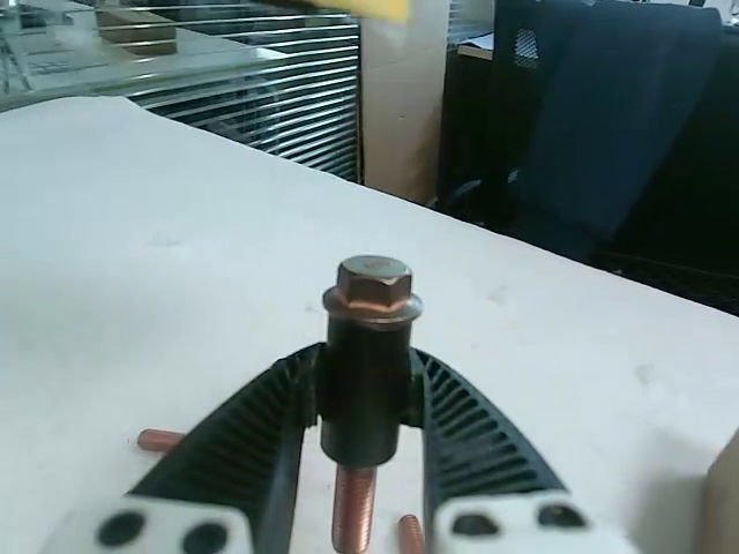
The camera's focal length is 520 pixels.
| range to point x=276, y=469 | 0.089 m |
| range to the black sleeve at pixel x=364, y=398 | 0.121 m |
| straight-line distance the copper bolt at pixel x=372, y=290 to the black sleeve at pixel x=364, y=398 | 0.027 m |
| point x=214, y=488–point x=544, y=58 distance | 0.510 m |
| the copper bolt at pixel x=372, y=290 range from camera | 0.113 m |
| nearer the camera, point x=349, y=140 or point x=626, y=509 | point x=626, y=509 |
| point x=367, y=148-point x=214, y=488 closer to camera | point x=214, y=488 |
